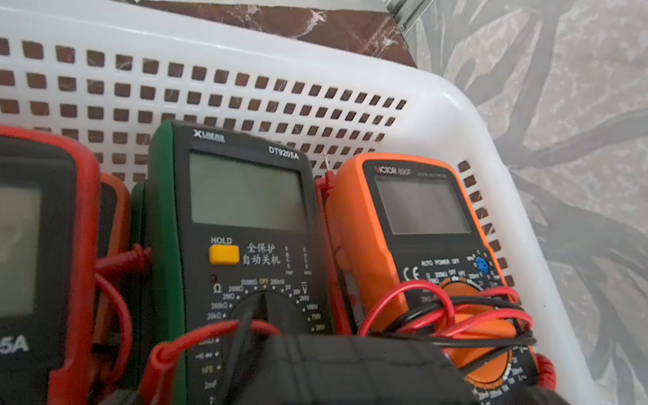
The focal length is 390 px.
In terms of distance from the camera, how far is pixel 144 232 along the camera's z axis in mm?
188

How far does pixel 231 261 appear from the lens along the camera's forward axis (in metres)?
0.169

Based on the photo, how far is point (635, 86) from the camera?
0.345 metres

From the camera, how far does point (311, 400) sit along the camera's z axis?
0.084 m

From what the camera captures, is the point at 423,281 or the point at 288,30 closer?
the point at 423,281

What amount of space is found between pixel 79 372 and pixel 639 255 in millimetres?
456

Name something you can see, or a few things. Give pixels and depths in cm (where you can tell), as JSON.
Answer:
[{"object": "multimeter", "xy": [355, 380], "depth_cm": 9.1}, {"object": "basket", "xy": [450, 110], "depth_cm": 25.2}, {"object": "red leads", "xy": [169, 352]}]

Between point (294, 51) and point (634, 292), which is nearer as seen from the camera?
point (294, 51)

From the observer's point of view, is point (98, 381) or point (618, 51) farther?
point (618, 51)

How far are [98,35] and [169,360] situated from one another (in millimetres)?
122

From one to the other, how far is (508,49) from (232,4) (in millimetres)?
299

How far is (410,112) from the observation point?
25.4cm

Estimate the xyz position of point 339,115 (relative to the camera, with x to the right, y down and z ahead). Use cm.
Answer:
(0.9, -5.0, 23.8)

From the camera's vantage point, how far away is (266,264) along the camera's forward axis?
0.181 m

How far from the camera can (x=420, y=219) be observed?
19.9 centimetres

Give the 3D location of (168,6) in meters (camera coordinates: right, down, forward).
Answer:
(-0.122, -0.145, 0.303)

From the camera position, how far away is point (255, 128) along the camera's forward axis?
8.76 inches

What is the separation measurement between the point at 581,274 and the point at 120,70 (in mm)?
462
